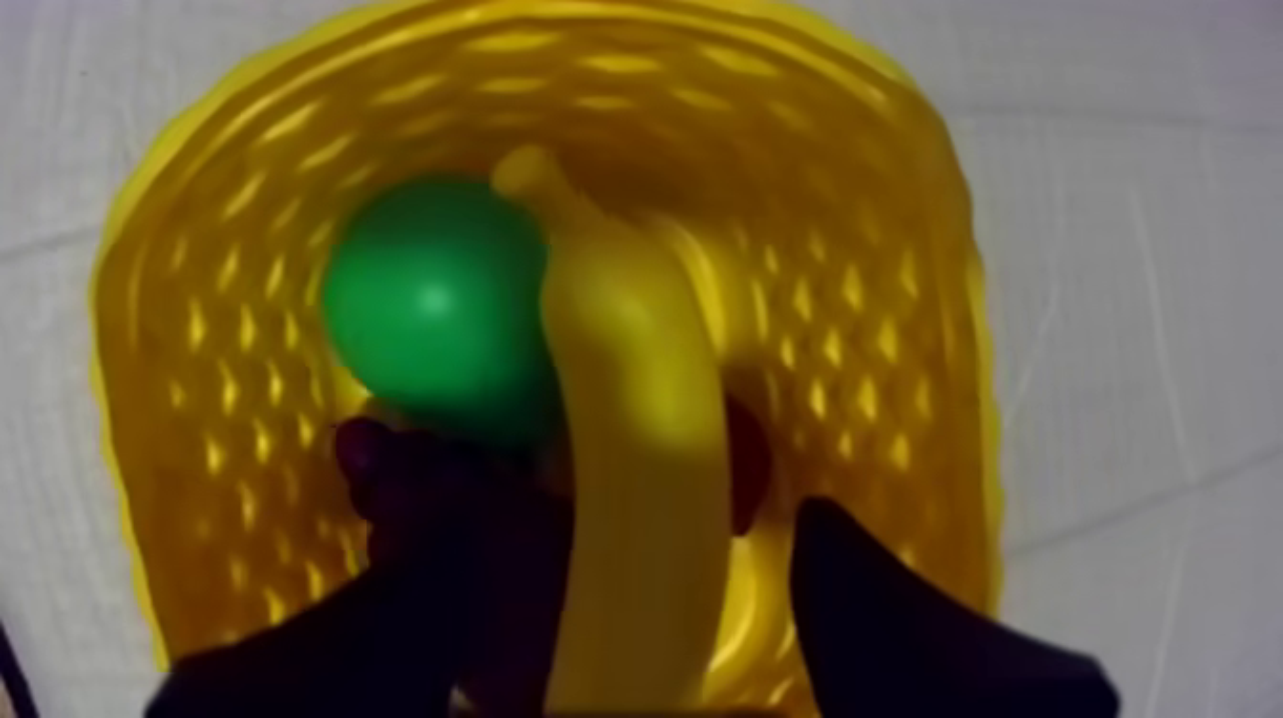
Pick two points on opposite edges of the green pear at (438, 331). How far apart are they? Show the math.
Real size ≈ 6.2 cm
Opposite edges: (427, 179), (445, 428)
Size in the image = √((445 - 427)² + (428 - 179)²) = 250 px
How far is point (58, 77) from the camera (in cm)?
19.2
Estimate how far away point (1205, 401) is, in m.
0.28
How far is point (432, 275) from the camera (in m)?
0.16
